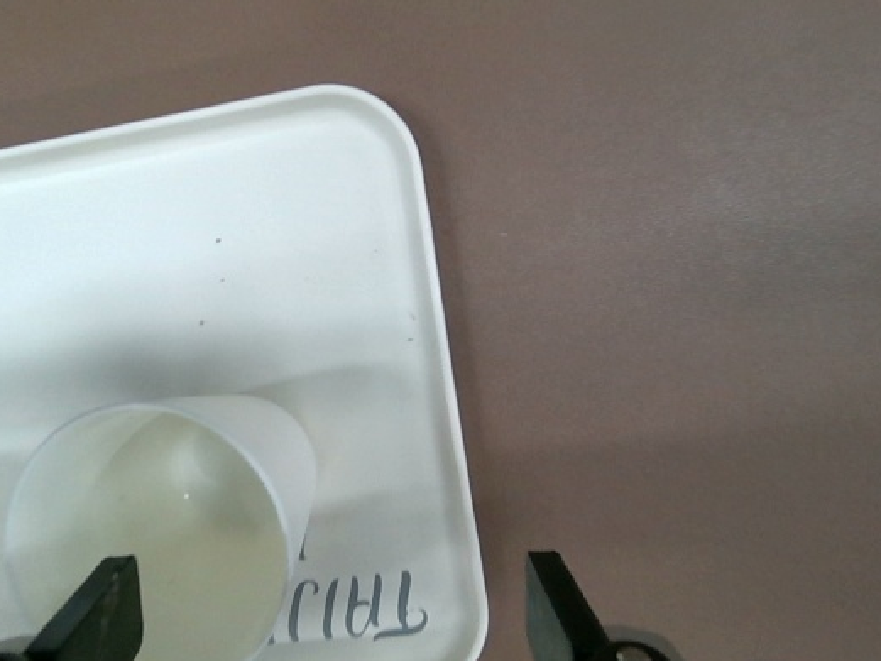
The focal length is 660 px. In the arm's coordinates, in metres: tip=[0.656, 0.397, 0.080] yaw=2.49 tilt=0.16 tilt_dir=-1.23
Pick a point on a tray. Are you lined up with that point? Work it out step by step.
Tray: at (239, 247)
Going straight down, the gripper lands at: (373, 484)
Error right in the picture: about -0.049 m
Error up in the picture: about 0.087 m
Picture right, in the arm's axes = (cos(yaw), sin(yaw)) = (cos(2.49), sin(2.49)) = (-0.795, 0.606)
Picture up, in the arm's axes = (-sin(yaw), cos(yaw)) = (-0.606, -0.795)
Move = error right * picture right + error up * picture up = -0.049 * (-0.795, 0.606) + 0.087 * (-0.606, -0.795) = (-0.014, -0.099) m
Goal = tip + move = (0.656, 0.397) + (-0.014, -0.099) = (0.642, 0.298) m
Length of the move = sqrt((-0.014)^2 + (-0.099)^2) = 0.100 m
Lined up (within 0.02 m)? 0.100 >= 0.02, so no
